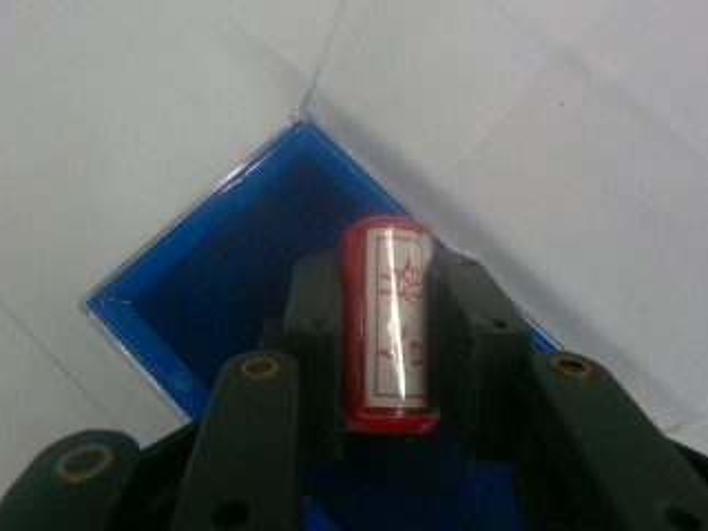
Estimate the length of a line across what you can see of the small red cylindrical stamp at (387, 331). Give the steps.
Actual size ≈ 4.0 cm
Endpoints: (385, 217), (390, 432)
Apparent size = √((390 − 385)² + (432 − 217)²) = 215 px
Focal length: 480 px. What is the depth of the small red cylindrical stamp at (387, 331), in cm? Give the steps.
Distance = focal length × actual size ÷ apparent size = 480 × 4.0 ÷ 215 = 8.9 cm
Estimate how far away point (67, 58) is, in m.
0.17
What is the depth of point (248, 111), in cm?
16.5
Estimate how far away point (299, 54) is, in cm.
17.2
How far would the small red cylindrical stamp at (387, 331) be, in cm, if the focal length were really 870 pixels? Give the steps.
Distance = focal length × actual size ÷ apparent size = 870 × 4.0 ÷ 215 = 16.2 cm
